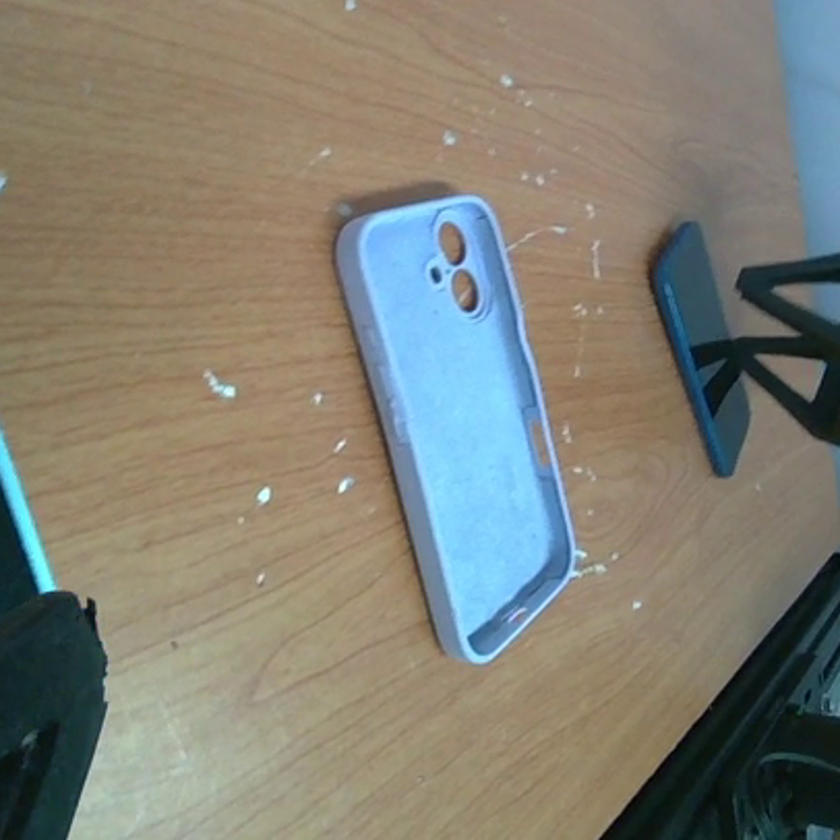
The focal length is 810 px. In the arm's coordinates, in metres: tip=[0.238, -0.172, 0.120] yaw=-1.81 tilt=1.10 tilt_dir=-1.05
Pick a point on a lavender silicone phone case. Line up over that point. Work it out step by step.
Lavender silicone phone case: pixel (456, 383)
Where the gripper would land: (10, 595)
Error right in the image ~ 0.140 m
Error up in the image ~ 0.064 m
Image right, in the arm's axes = (cos(yaw), sin(yaw)) = (cos(-1.81), sin(-1.81)) = (-0.237, -0.972)
Image up, in the arm's axes = (-sin(yaw), cos(yaw)) = (0.972, -0.237)
Move = error right * image right + error up * image up = 0.140 * (-0.237, -0.972) + 0.064 * (0.972, -0.237) = (0.029, -0.151) m
Target = tip + move = (0.238, -0.172) + (0.029, -0.151) = (0.267, -0.323) m
Length of the move = sqrt(0.029**2 + (-0.151)**2) = 0.154 m
Lined up before the move (within 0.02 m)? 0.154 >= 0.02, so no
